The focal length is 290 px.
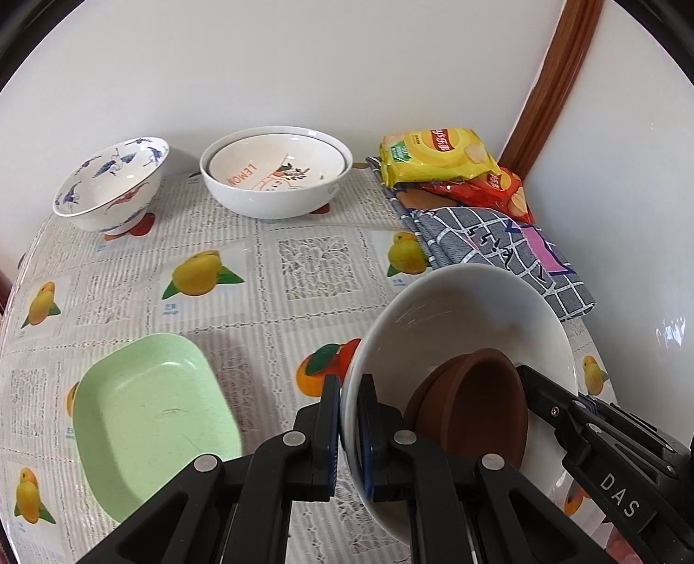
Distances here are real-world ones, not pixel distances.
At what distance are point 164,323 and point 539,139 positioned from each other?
29.59 inches

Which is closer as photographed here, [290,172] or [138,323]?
[138,323]

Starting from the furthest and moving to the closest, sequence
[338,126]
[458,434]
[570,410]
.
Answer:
[338,126] → [458,434] → [570,410]

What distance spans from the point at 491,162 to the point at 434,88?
18.0 cm

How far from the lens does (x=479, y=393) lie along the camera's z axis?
0.116 m

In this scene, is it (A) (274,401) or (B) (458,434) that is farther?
(A) (274,401)

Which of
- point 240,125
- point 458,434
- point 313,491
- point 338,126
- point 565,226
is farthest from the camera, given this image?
point 565,226

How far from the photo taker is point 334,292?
296mm

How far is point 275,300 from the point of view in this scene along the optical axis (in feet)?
0.909

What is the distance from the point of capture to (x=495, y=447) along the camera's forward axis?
10.2 centimetres

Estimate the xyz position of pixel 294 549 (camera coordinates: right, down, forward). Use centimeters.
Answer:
(-4.1, 19.9, 14.0)

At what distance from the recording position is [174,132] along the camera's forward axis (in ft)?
1.127

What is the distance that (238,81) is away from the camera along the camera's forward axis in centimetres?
32.3

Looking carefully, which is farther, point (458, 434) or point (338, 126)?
point (338, 126)

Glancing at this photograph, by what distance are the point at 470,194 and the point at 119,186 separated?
0.556 meters

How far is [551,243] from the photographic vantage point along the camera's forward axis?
0.391m

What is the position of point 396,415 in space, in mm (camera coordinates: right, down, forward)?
(16, 43, 85)

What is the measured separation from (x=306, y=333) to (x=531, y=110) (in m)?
0.648

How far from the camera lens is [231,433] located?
6.45 inches

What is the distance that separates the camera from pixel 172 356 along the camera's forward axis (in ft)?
0.650

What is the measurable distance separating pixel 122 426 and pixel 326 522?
0.186m

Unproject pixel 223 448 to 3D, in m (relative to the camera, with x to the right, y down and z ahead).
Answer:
(-0.092, 0.121, 0.170)

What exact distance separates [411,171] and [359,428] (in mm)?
390
